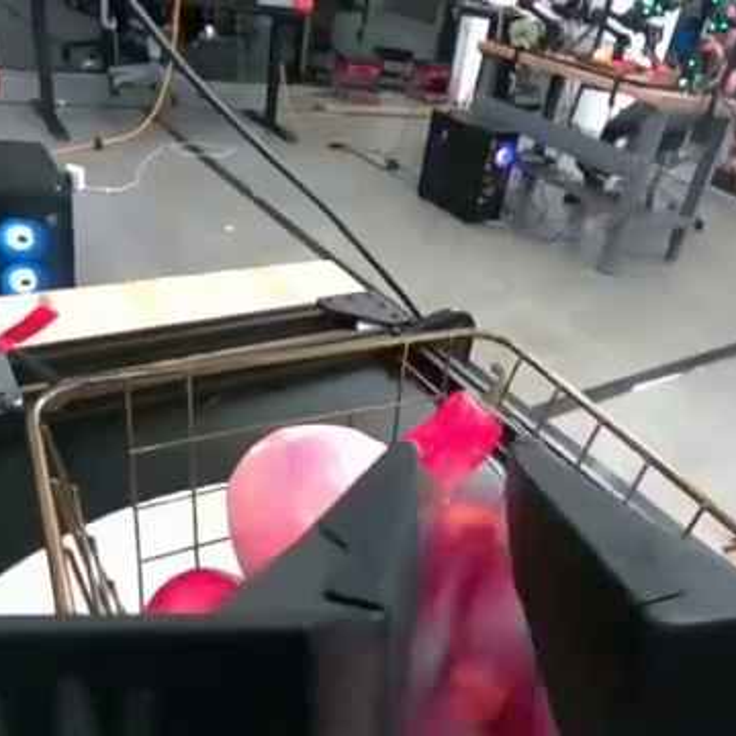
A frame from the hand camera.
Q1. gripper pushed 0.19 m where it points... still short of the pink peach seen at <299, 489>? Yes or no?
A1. no

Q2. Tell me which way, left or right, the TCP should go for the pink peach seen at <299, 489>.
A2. left

